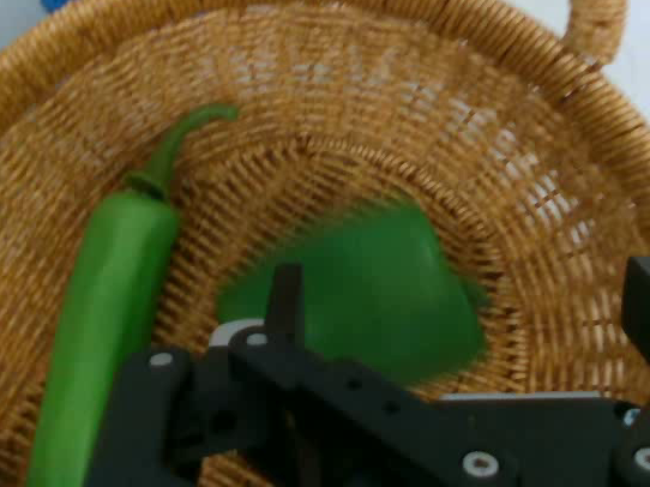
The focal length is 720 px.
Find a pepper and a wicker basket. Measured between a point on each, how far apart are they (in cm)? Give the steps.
Pepper: pixel (122, 259), depth ≈ 25.7 cm
Wicker basket: pixel (381, 78), depth ≈ 27.9 cm
Difference in the image plane ≈ 11.5 cm
Depth difference = 27.9 - 25.7 = 2.2 cm
Total distance = √(difference in the image plane² + depth difference²) = √(11.5² + 2.2²) = 11.7 cm
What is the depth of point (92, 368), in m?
0.248
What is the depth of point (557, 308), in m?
0.274
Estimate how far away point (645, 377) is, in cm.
24.2
